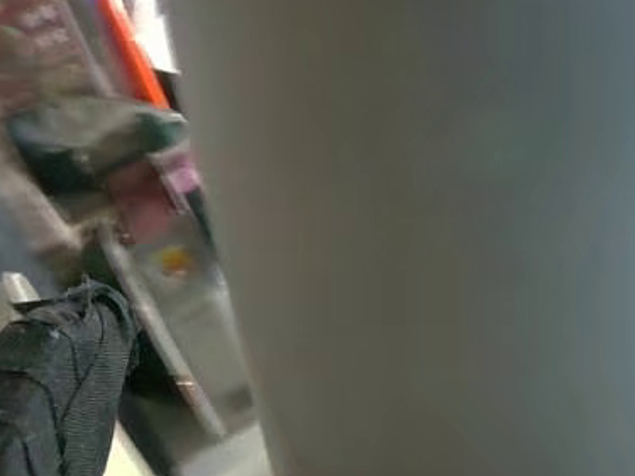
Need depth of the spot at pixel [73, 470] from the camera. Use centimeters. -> 7.6
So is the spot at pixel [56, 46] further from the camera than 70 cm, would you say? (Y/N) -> Y
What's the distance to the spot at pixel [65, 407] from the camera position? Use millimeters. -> 75
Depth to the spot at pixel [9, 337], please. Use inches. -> 3.0
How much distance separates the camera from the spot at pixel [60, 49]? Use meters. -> 1.188
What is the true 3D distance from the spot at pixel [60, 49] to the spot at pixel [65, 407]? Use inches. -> 48.7
